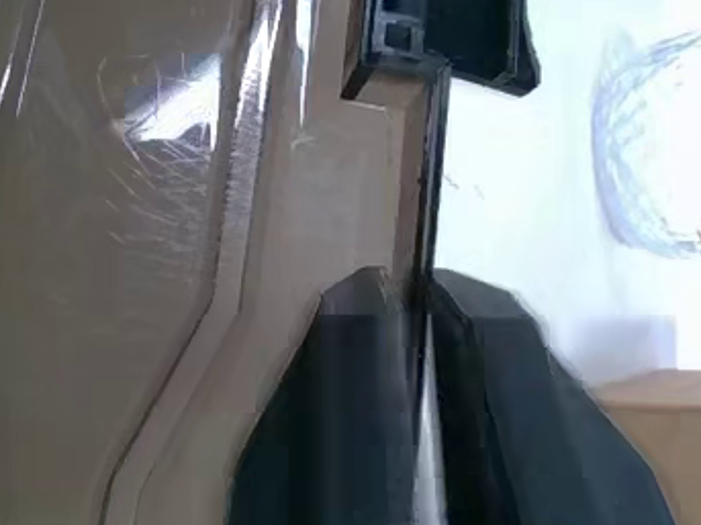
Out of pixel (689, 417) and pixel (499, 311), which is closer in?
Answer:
pixel (499, 311)
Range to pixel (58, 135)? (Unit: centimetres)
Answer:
12.8 centimeters
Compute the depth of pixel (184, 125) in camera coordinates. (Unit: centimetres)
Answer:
13.9 centimeters
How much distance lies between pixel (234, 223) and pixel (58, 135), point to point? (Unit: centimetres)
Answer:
3.3 centimeters
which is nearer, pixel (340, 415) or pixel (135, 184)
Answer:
pixel (340, 415)
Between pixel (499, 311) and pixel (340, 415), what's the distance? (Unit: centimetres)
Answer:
2.3 centimeters
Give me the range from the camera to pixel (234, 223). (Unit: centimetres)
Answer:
13.8 centimeters
